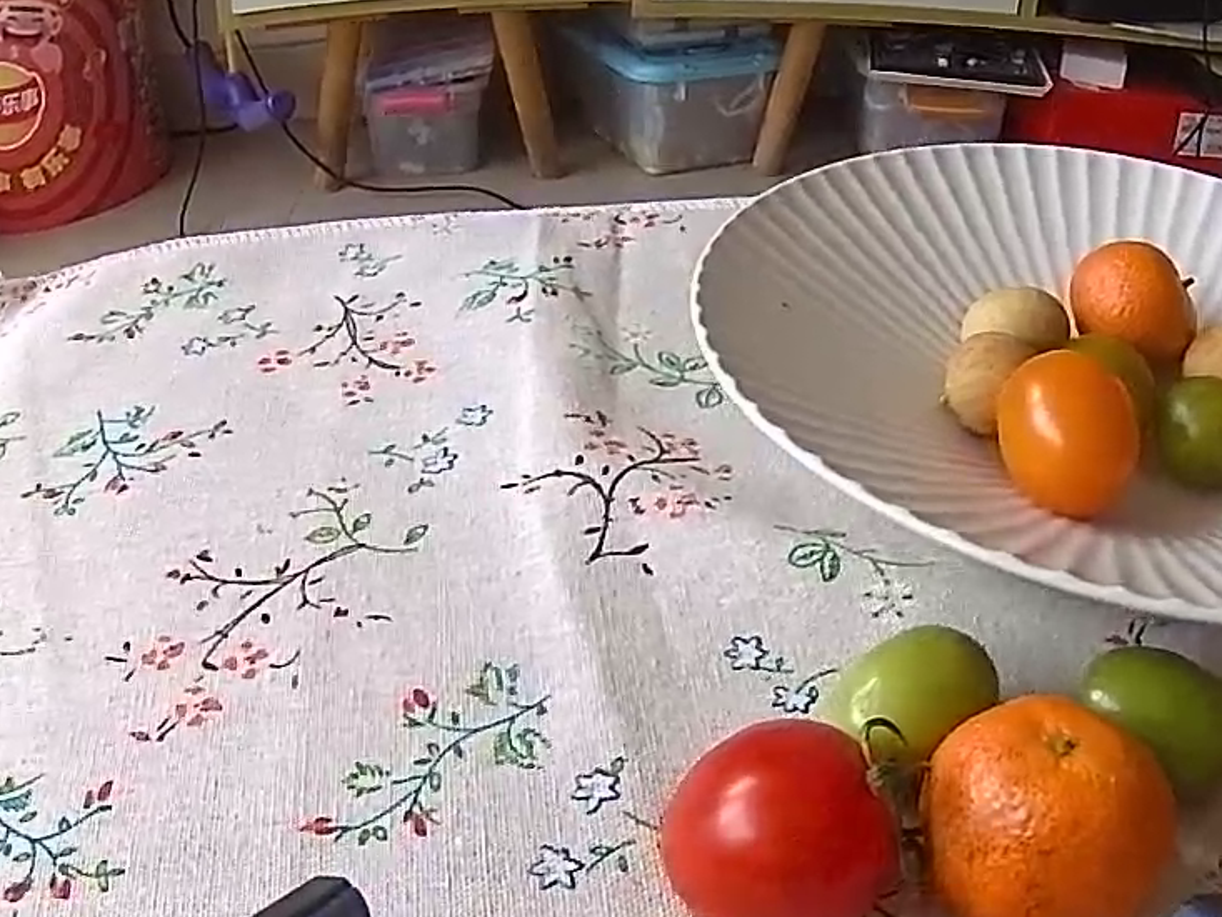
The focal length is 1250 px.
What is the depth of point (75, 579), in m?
0.248
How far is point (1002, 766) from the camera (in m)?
0.186
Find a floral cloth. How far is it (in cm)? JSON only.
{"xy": [275, 537], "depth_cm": 26.2}
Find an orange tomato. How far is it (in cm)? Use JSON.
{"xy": [1071, 430], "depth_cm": 24.7}
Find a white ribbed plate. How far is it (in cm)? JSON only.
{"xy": [842, 304], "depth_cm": 29.8}
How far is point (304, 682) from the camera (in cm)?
23.0
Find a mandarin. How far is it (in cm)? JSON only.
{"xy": [1047, 822], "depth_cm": 17.9}
